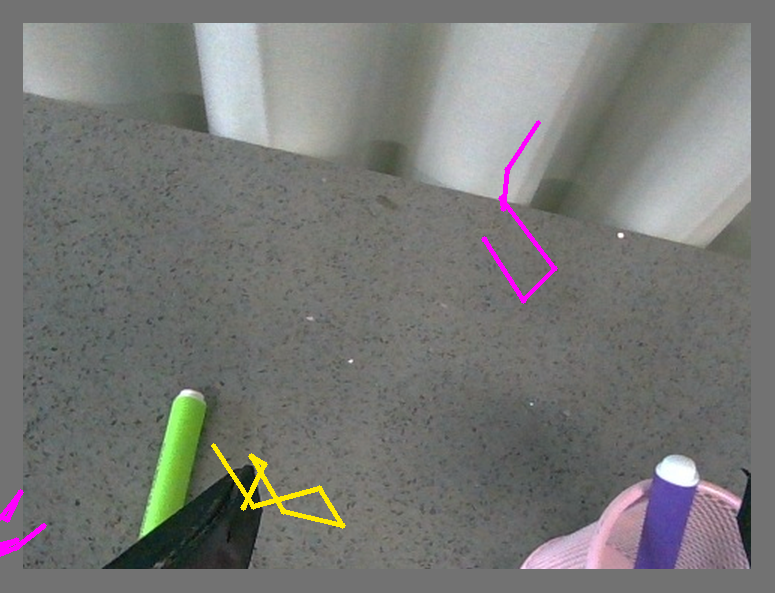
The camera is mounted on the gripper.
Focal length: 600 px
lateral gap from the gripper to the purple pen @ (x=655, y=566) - Right 0.072 m.
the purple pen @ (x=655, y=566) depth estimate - 0.226 m.
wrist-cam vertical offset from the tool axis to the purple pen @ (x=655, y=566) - Down 0.109 m.
